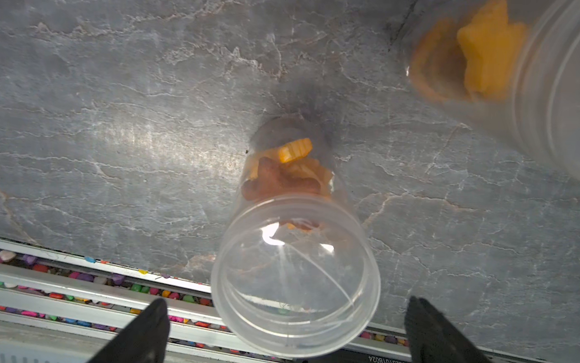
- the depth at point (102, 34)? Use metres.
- approx. 0.18 m
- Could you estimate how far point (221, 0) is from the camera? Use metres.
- approx. 0.17 m
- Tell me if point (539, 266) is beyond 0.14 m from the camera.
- yep
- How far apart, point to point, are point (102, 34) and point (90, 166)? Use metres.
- approx. 0.09 m
